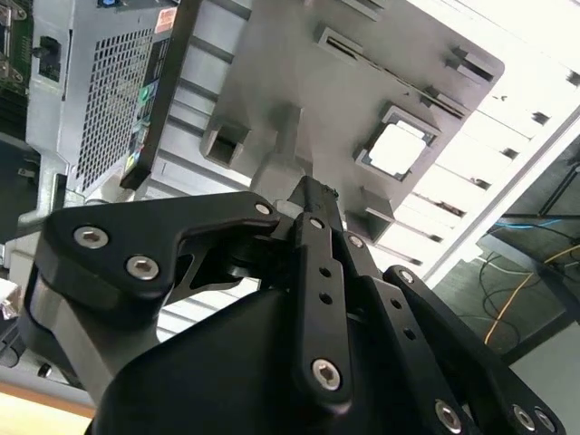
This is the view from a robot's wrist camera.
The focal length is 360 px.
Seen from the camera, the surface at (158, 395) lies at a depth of 5.6 cm.
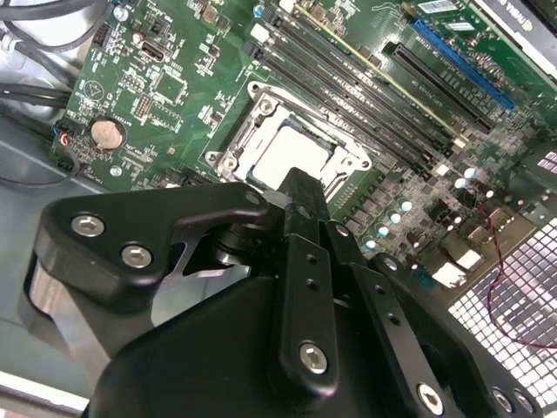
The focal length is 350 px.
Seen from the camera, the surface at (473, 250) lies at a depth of 26.0 cm.
